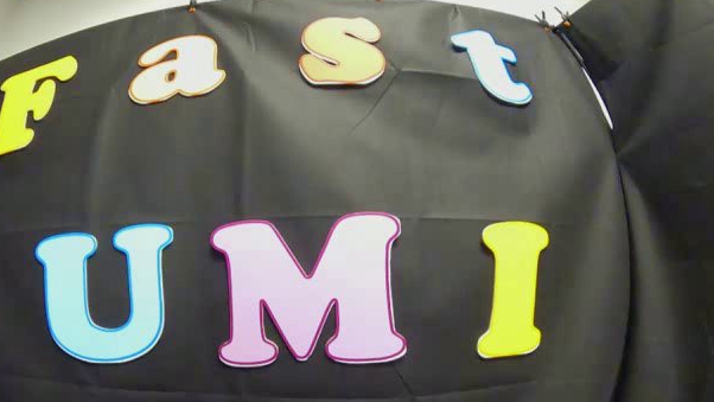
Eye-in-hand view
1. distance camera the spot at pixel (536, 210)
31.0 in or so.
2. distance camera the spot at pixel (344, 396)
24.5 in or so.
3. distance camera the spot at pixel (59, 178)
27.0 in or so.
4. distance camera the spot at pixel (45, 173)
26.9 in or so.
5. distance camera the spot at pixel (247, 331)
25.2 in or so.
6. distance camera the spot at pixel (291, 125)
30.7 in or so.
